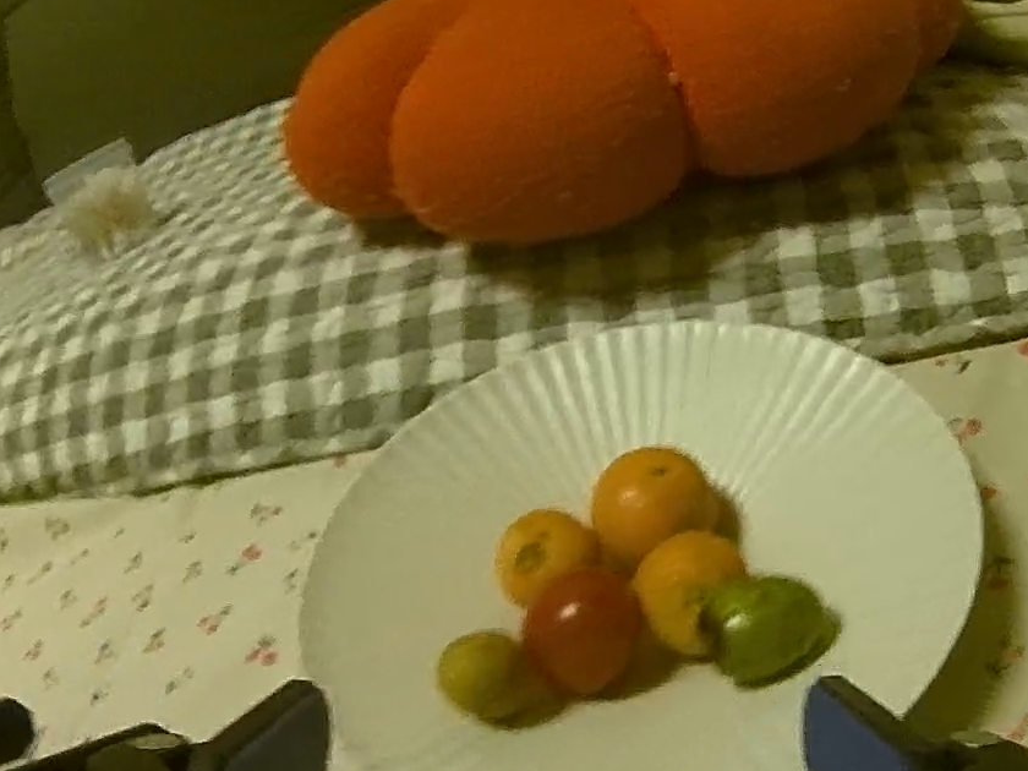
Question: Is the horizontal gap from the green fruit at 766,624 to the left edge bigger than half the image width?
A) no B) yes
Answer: B

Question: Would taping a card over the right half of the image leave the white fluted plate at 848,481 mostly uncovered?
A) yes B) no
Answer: B

